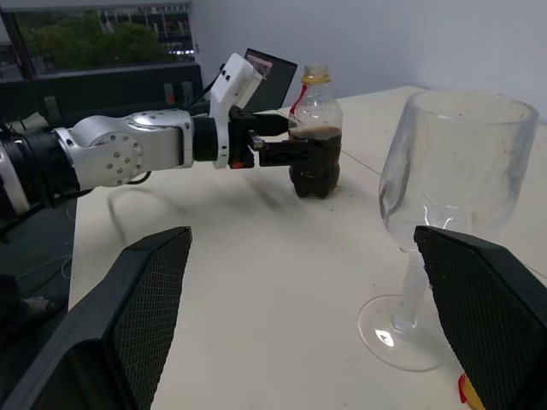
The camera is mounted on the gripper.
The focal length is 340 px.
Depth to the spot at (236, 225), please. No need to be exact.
362 millimetres.
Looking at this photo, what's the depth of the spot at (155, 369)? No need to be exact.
71 millimetres.
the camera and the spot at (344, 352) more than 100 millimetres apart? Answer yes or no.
Yes.
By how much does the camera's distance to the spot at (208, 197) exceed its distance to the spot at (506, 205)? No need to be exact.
248 millimetres.
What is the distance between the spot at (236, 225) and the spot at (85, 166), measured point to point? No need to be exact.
154 millimetres.
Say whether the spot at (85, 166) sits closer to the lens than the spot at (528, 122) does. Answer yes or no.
No.
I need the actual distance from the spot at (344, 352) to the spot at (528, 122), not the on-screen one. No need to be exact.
178 millimetres.
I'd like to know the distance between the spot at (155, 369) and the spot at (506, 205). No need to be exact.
166 millimetres.
